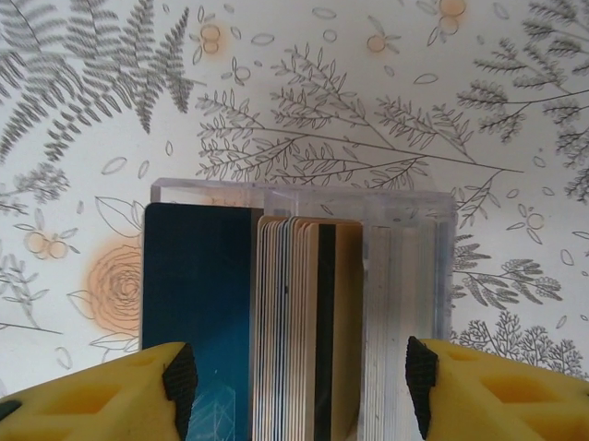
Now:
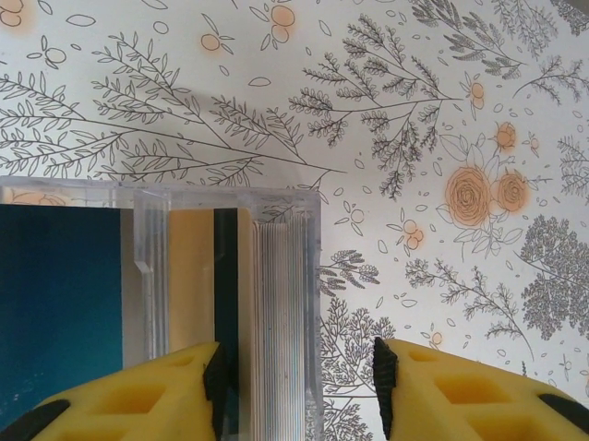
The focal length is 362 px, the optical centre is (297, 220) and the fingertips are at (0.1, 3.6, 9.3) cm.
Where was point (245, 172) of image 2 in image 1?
[409, 173]
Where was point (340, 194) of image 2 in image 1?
[514, 196]
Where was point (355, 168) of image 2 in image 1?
[534, 166]
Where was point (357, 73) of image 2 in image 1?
[540, 57]
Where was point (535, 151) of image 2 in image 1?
out of view
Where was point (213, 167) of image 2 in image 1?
[377, 169]
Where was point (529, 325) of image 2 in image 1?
out of view
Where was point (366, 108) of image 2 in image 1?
[550, 97]
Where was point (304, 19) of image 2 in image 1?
[476, 5]
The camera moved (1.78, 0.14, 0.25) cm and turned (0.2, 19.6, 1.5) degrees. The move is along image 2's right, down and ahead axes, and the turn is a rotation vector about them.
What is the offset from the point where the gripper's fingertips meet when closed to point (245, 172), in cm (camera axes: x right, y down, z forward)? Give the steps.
Match in image 1: (409, 173)
Lens distortion: small
Without the rotation = (409, 173) rotated by (-0.2, -19.6, -1.5) degrees = (281, 175)
Disparity in x = 281 − 245 = 36 px
Pixels from centre = 281 − 297 = -16 px
Depth = (focal length × move right − pixels from centre × move ahead) / disparity = (362 × 1.78 − (-16) × 0.25) / 36 = (644.36 − (-4)) / 36 = 648.36 / 36 = 18.0 cm
Right of the camera = (x − centre x) × depth / focal length = (245 − 297) × 18.0 / 362 = -2.6 cm
Down from the camera = (y − centre y) × depth / focal length = (172 − 220) × 18.0 / 362 = -2.4 cm
Offset = (right, down, depth) − fingertips = (-2.6, -2.4, 18.0) − (0.1, 3.6, 9.3) = (-2.7, -6.0, 8.7) cm
If I closed now, would that point be between the fingertips? no
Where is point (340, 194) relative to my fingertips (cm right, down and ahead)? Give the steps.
Match in image 1: (514, 196)
Lens distortion: small, but the parallax is too slight for a reliable depth
Depth ≈ 19.8 cm
Right of the camera = (x − centre x) × depth / focal length = (340 − 297) × 19.8 / 362 = 2.4 cm
Down from the camera = (y − centre y) × depth / focal length = (194 − 220) × 19.8 / 362 = -1.4 cm
Offset = (right, down, depth) − fingertips = (2.4, -1.4, 19.8) − (0.1, 3.6, 9.3) = (2.3, -5.0, 10.5) cm
If I closed now, would that point be between the fingertips? no
